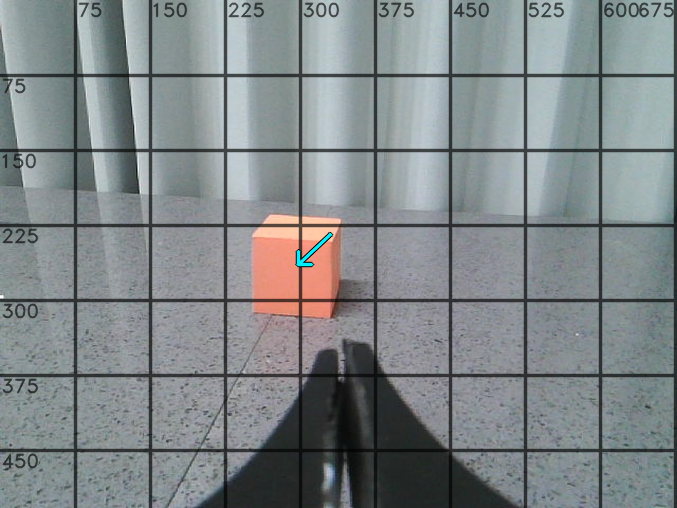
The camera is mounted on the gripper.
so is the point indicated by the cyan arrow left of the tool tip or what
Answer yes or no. Yes.
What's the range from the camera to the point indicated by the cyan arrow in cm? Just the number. 38.5
